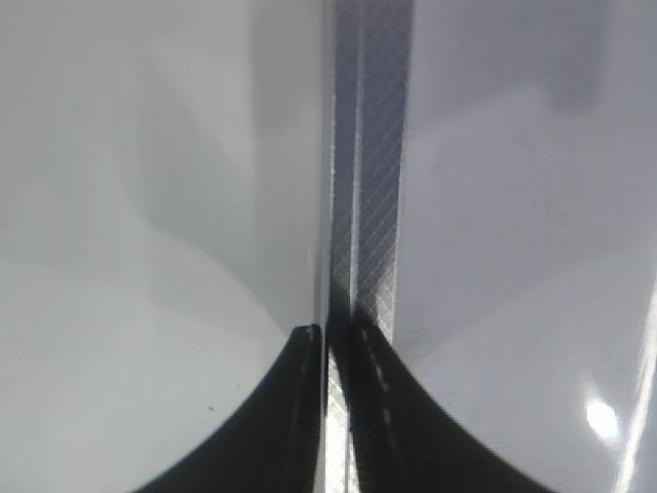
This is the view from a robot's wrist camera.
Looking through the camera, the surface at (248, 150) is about 113 mm away.
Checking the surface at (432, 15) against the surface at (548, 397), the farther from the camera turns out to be the surface at (548, 397).
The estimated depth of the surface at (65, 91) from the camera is 107 mm.
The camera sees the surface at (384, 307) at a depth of 113 mm.
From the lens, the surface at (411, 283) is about 112 mm away.
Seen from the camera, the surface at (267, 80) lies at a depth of 104 mm.
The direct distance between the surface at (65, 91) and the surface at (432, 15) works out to 77 mm.
